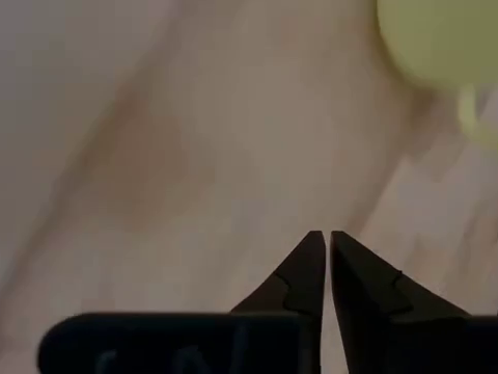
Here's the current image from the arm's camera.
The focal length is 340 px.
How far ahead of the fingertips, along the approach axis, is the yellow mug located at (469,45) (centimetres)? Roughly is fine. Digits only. 5
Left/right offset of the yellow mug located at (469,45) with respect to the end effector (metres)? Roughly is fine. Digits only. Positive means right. +0.06
